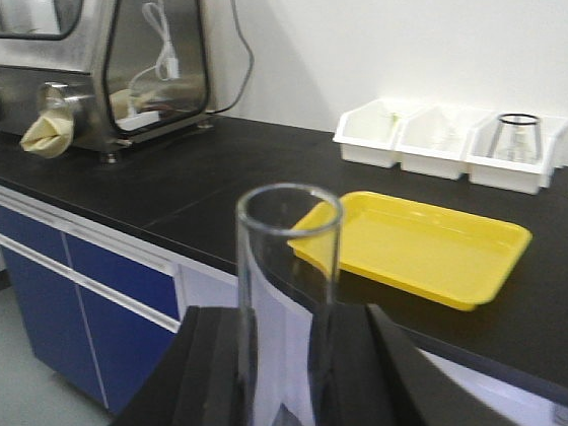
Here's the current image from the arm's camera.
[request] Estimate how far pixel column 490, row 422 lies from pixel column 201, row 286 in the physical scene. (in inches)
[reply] I get 35.8 in.
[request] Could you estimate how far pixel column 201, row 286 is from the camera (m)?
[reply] Its depth is about 0.960 m.
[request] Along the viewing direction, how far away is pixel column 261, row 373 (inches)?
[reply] 4.1 in from the camera.
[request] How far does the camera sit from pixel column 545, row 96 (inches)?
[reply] It's about 45.1 in away.
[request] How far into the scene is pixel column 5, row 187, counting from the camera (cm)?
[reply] 123.8 cm from the camera.
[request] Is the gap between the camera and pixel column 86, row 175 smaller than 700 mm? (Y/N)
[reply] N
